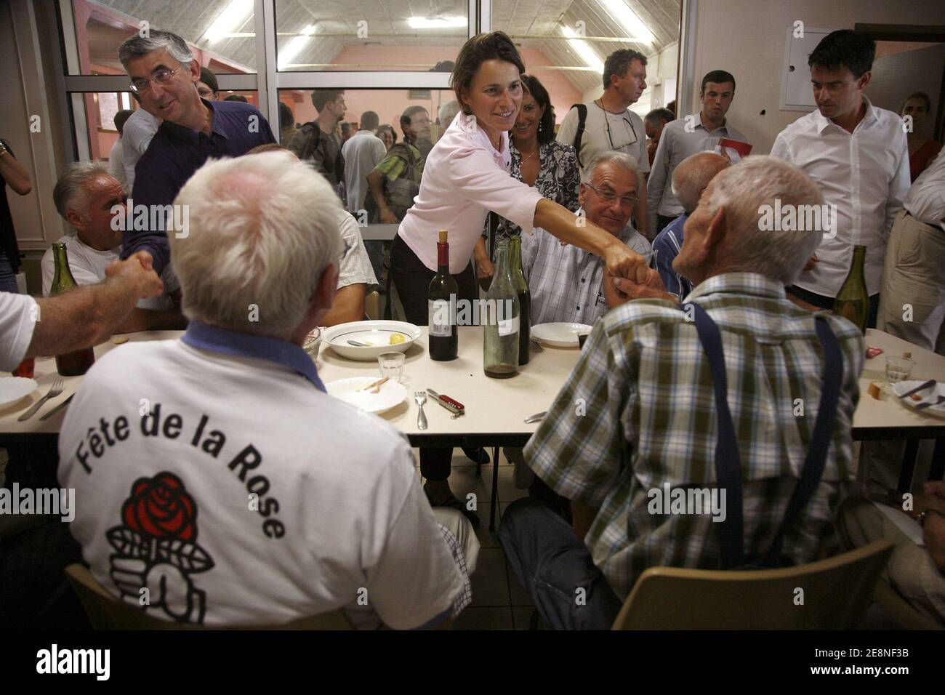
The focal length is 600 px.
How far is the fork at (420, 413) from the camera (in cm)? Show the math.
Edges: (420, 391), (422, 430)
Actual size across the line of sight ~ 10.3 cm
Apparent size = sqrt((422 - 420)**2 + (430 - 391)**2) = 39 px
Distance = focal length * actual size / apparent size = 600 * 10.3 / 39 = 158.5 cm
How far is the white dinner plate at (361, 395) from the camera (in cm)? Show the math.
Edges: (325, 386), (407, 398)
Actual size across the line of sight ~ 22.3 cm
Apparent size = sqrt((407 - 325)**2 + (398 - 386)**2) = 83 px
Distance = focal length * actual size / apparent size = 600 * 22.3 / 83 = 161.2 cm
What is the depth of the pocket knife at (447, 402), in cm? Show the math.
Edges: (426, 389), (464, 414)
Actual size across the line of sight ~ 11.9 cm
Apparent size = sqrt((464 - 426)**2 + (414 - 389)**2) = 45 px
Distance = focal length * actual size / apparent size = 600 * 11.9 / 45 = 158.7 cm
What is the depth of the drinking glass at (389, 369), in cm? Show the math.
Edges: (396, 352), (396, 382)
Actual size across the line of sight ~ 8.6 cm
Apparent size = 382 - 352 = 30 px
Distance = focal length * actual size / apparent size = 600 * 8.6 / 30 = 172.0 cm
